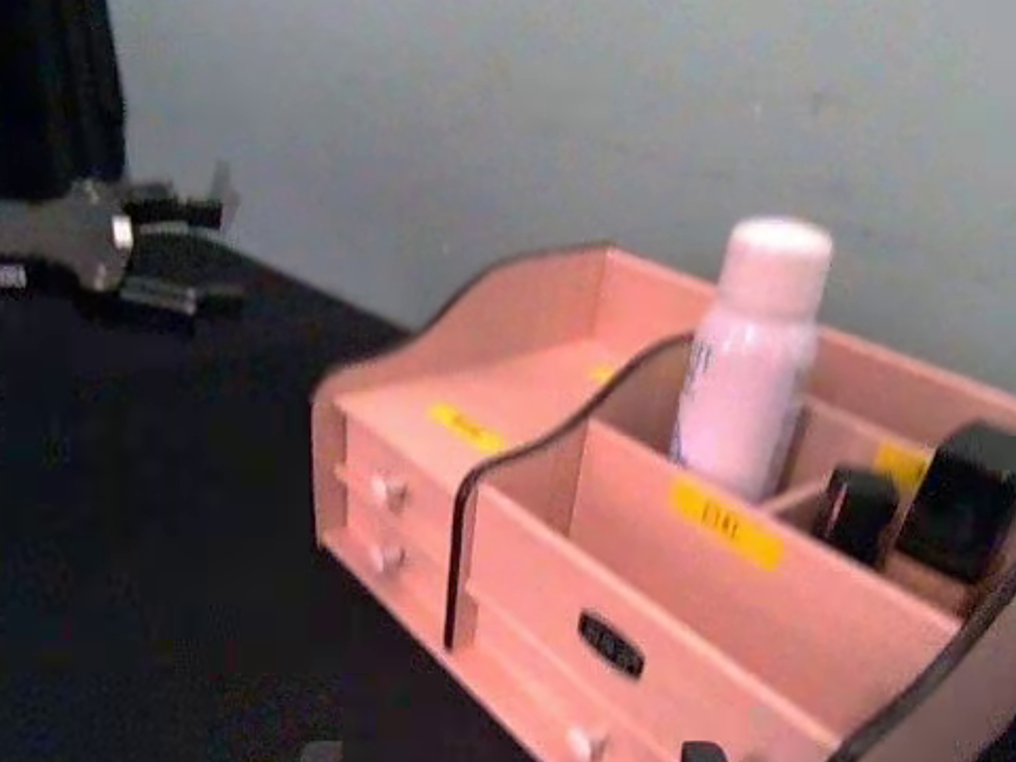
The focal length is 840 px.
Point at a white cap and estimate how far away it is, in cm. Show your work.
Location: (777, 261)
Endpoints: (726, 253), (824, 278)
Size in pixels = sqrt((824 - 726)^2 + (278 - 253)^2) = 101 px
Physical size ≈ 3.4 cm
Depth = focal length * physical size / size in pixels = 840 * 3.4 / 101 = 28.3 cm
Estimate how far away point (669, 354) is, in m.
0.361
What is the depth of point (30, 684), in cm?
34.2
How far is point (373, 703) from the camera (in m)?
0.348
